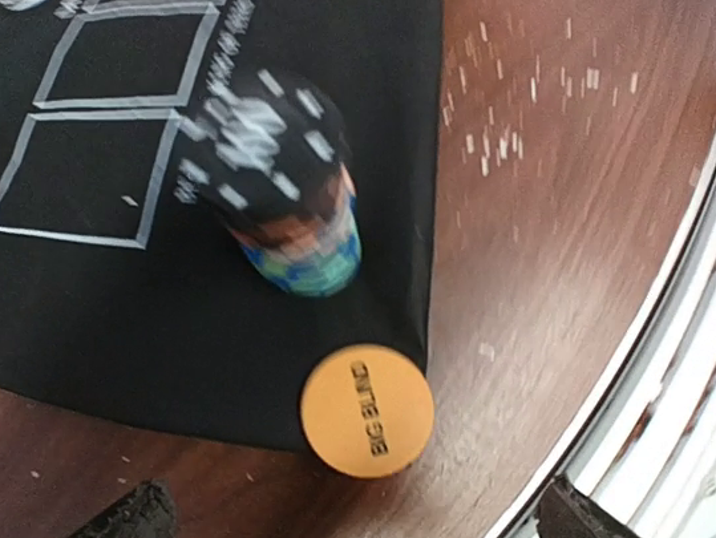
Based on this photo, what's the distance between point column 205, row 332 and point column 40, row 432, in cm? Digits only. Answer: 9.7
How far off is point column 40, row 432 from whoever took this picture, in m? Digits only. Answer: 0.157
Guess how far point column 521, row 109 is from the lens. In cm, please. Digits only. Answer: 21.1
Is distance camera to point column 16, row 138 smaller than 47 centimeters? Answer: yes
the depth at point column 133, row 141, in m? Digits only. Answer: 0.192
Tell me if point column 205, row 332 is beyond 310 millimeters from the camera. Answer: no
